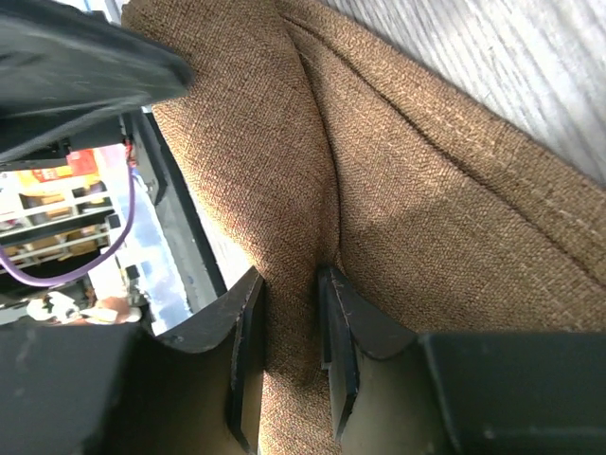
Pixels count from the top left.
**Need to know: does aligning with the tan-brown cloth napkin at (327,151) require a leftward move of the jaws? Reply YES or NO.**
NO

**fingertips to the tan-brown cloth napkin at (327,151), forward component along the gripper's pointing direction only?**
approx. 1.8 centimeters

